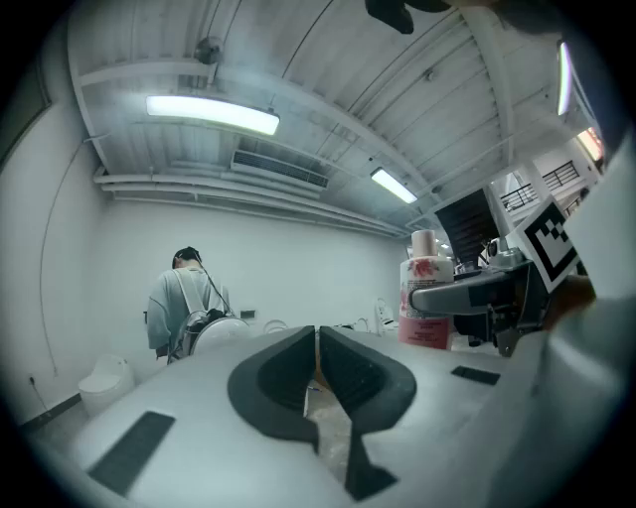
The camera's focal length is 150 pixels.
The estimated depth of point (280, 276) from the camera is 2.15 m.
The depth at point (434, 223) is 3.70 m.
Seen from the camera, point (397, 191) lies at a depth of 2.06 m.
The depth at point (266, 307) is 1.92 m.
From the lens, point (428, 183) is about 2.30 m away.
